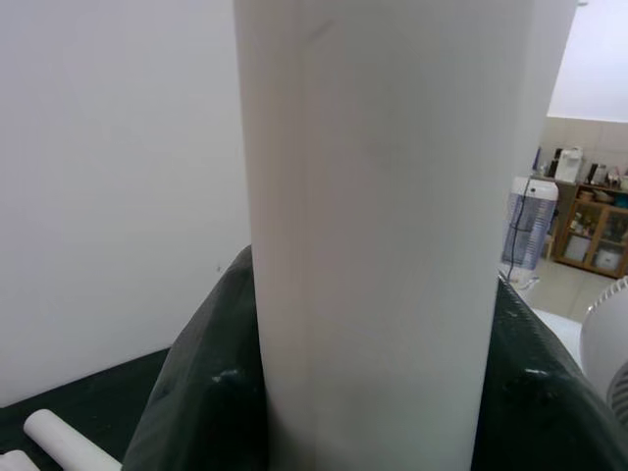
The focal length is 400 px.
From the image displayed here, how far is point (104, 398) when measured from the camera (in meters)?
0.47

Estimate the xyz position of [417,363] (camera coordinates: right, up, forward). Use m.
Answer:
(0.014, -0.018, 0.055)

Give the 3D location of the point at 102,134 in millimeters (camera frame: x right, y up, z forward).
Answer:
(-233, 109, 425)

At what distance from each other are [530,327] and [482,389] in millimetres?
12

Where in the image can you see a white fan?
(608, 343)

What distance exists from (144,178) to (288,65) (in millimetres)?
470

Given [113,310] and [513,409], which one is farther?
[113,310]

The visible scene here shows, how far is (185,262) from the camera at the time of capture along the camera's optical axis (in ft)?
1.84

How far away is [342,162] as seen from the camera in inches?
2.27

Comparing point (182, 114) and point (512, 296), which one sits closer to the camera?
point (512, 296)

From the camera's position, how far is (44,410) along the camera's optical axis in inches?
16.84

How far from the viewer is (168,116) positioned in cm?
47.9

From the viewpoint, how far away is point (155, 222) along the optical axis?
1.658 ft

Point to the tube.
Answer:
(373, 246)

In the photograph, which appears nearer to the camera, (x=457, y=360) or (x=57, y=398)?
(x=457, y=360)

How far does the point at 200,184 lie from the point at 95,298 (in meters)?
0.19

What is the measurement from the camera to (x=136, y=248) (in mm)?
493

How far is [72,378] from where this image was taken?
18.36 inches

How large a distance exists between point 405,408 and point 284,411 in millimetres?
18
